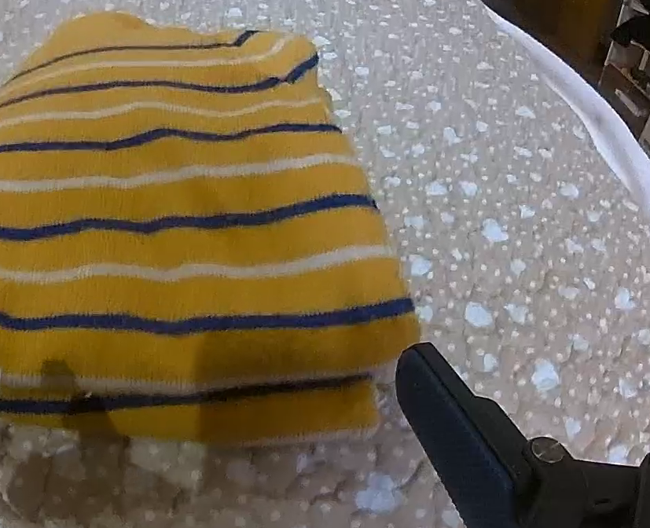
In camera coordinates, the tan quilt seen at (480,152) has a depth of 32.0 cm.
The depth at pixel (264,87) is 21.5 cm.
Pixel (337,56) is at a depth of 39.2 cm.
Of the two, pixel (433,512) and pixel (84,370), the one nearest the camera is pixel (84,370).
